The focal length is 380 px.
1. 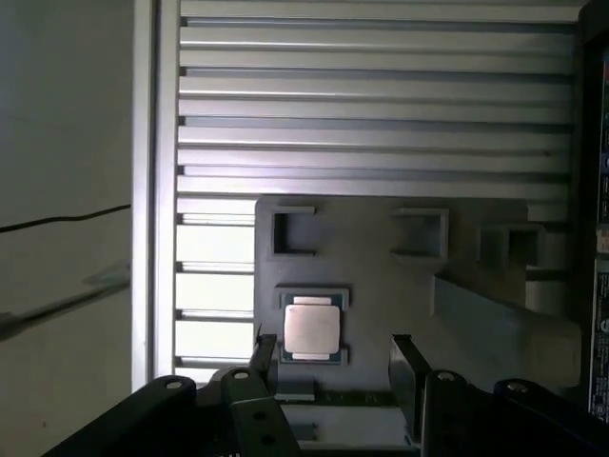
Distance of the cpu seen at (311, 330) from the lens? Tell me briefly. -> Roughly 11.3 inches.
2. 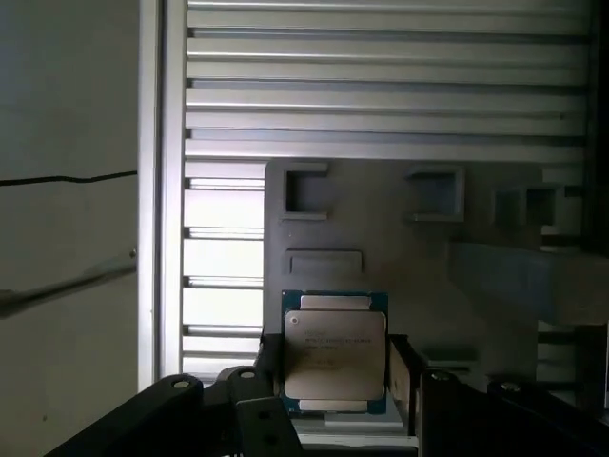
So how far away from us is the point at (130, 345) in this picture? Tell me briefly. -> Its depth is about 45.1 inches.
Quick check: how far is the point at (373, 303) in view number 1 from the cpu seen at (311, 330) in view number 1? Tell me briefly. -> Just about 2.2 inches.
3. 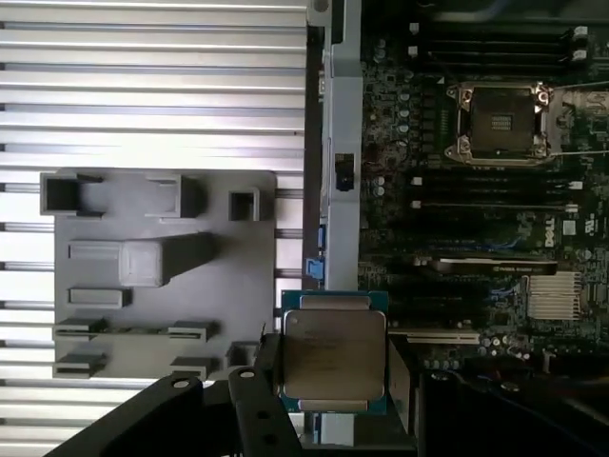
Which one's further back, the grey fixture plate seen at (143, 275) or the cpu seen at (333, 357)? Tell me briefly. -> I think the grey fixture plate.
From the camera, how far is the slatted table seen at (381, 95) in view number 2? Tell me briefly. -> Roughly 11.7 inches.
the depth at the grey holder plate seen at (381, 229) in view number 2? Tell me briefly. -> About 11.6 inches.
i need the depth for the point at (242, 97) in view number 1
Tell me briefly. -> Depth: 11.9 inches.
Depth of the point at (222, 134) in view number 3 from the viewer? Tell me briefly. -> 14.6 inches.
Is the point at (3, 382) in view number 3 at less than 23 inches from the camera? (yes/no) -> Yes
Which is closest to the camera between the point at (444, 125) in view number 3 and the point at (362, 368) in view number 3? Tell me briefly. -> The point at (362, 368) in view number 3, it seems.
